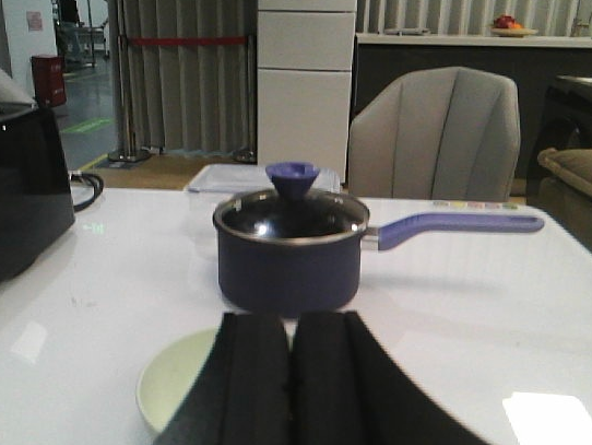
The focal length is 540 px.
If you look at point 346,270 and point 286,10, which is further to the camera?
point 286,10

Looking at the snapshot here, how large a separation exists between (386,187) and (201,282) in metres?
1.106

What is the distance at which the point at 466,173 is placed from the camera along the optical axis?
155.0cm

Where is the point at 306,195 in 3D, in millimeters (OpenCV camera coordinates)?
(12, -31, 601)

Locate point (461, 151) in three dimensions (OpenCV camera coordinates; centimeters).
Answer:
(47.4, -20.4, 155.8)

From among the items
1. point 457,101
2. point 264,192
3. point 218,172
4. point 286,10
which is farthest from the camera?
point 286,10

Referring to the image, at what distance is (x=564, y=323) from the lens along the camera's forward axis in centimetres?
57.5

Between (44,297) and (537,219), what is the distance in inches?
20.78

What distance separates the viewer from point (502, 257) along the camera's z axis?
2.376ft

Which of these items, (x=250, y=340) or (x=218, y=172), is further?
(x=218, y=172)

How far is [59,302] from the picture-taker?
0.579m

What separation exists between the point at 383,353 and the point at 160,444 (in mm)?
43

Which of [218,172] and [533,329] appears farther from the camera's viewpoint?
[218,172]

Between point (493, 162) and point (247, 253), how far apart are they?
1096 mm

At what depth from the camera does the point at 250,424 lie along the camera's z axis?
0.263 feet

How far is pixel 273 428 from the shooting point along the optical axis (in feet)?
0.264

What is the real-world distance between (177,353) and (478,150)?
128.6 cm

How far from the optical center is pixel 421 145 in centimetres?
162.8

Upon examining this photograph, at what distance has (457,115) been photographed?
5.168 feet

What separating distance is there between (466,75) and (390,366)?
1.617 m

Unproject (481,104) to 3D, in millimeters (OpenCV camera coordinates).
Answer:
(517, -330, 1518)

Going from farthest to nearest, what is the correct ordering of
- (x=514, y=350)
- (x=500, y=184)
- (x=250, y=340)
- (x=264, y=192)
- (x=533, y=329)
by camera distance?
(x=500, y=184), (x=264, y=192), (x=533, y=329), (x=514, y=350), (x=250, y=340)

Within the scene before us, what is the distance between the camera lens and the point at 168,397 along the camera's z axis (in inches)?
16.41
